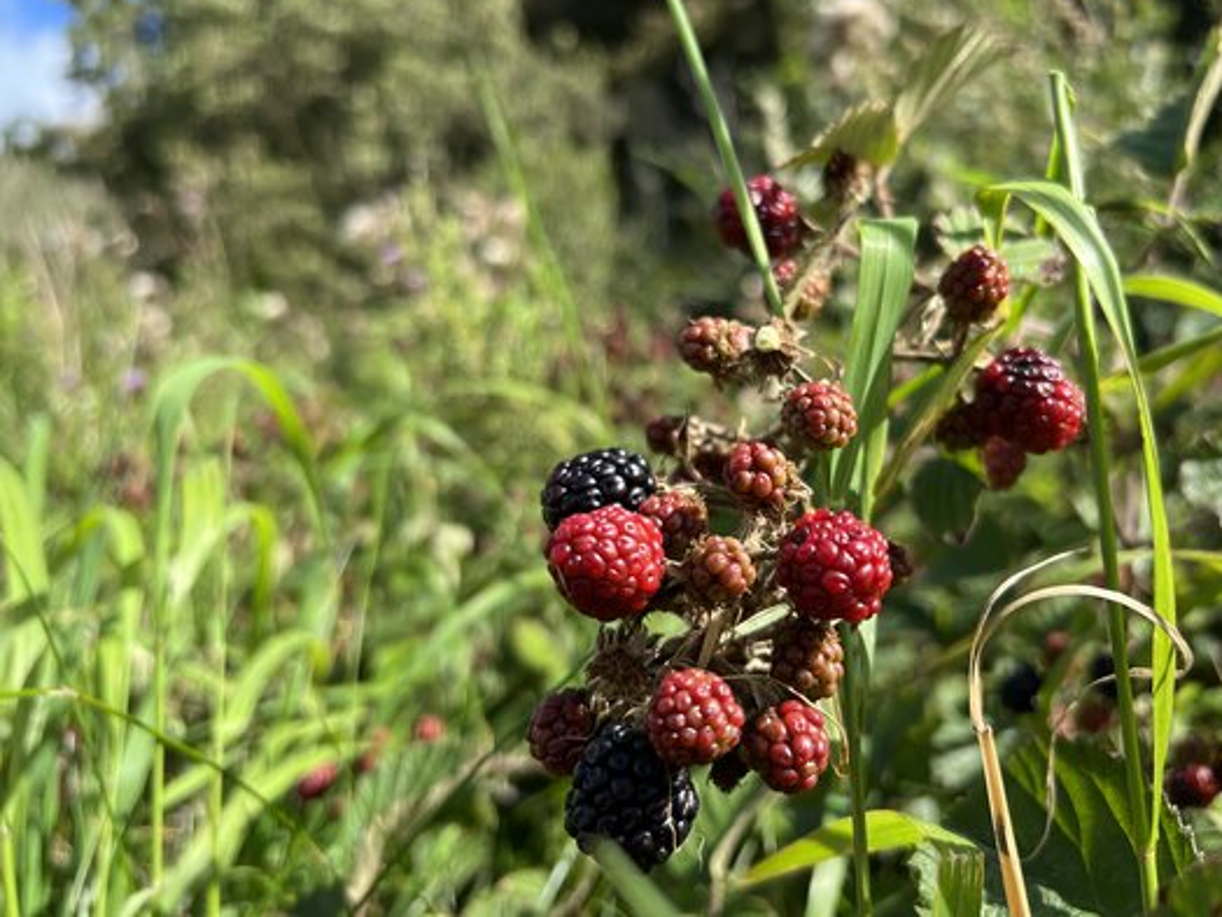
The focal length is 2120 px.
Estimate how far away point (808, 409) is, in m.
0.33
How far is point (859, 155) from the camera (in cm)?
38.1
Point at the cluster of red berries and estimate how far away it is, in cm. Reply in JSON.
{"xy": [710, 579], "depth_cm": 31.5}
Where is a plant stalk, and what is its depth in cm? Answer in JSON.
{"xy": [1106, 493], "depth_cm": 32.7}
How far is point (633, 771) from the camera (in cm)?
31.7
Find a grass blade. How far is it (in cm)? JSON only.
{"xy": [873, 351], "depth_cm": 34.7}
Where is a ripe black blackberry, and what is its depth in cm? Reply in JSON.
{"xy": [630, 799], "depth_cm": 31.6}
